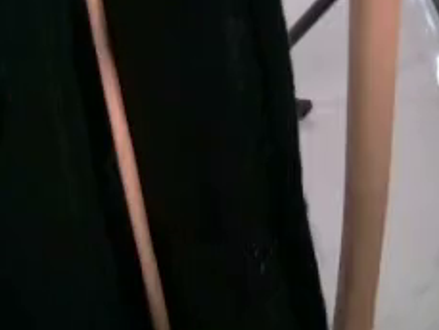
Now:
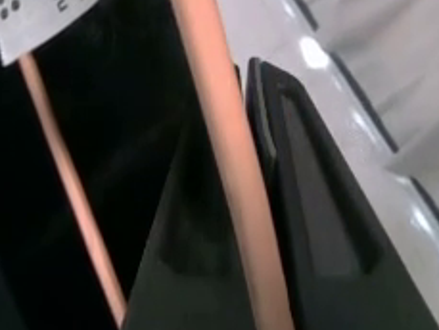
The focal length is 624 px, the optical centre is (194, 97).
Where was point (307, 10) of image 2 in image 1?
out of view
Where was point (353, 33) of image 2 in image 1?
out of view
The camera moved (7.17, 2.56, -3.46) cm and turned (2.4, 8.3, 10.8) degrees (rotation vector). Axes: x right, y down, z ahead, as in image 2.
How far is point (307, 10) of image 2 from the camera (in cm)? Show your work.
Same point in image 1: out of view, so can't triangulate
Depth by eye ~ 177.7 cm
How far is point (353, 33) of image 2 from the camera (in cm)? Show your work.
Same point in image 1: out of view, so can't triangulate
Depth by eye ~ 165.9 cm
